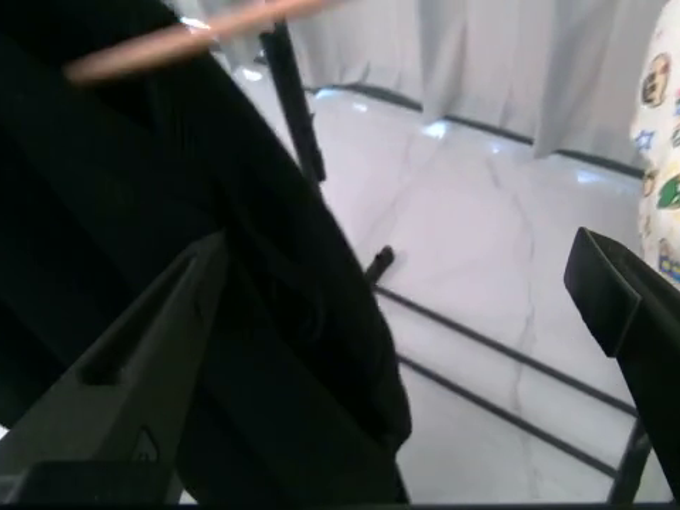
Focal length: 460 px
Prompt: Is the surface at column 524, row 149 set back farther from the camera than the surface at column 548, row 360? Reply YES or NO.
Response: YES

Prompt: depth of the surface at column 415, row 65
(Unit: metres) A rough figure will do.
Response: Looking through the camera, the surface at column 415, row 65 is about 1.6m away.

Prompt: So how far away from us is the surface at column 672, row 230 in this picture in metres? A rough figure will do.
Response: Along the camera's viewing axis, the surface at column 672, row 230 is 0.4m out.

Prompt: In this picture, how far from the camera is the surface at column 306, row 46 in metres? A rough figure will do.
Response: The estimated depth of the surface at column 306, row 46 from the camera is 1.7m.

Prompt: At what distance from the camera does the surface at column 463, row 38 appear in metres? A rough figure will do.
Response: In camera coordinates, the surface at column 463, row 38 has a depth of 1.4m.

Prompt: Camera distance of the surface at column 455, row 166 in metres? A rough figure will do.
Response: Looking through the camera, the surface at column 455, row 166 is about 1.5m away.

